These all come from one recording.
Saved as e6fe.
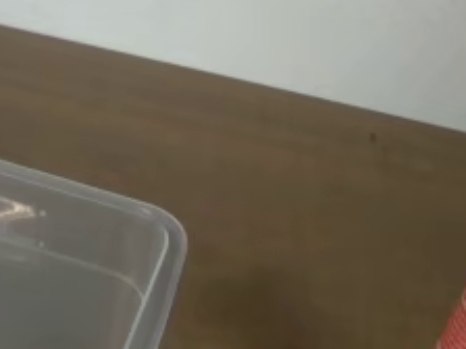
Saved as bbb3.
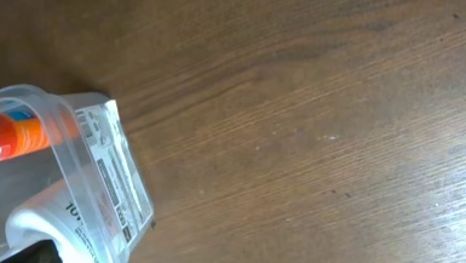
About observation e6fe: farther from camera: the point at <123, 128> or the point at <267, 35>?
point at <267, 35>
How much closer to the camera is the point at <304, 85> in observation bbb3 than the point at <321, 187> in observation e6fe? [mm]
211
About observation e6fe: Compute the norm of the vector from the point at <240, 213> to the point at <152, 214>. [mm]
196
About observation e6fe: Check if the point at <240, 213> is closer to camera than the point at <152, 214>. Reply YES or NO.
NO.
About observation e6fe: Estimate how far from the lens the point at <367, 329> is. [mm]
377
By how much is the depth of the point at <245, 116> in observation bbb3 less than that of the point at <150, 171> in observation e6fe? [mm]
170
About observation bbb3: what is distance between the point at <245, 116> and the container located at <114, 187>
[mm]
104
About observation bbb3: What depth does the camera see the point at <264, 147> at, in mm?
295
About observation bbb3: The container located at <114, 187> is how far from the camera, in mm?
257
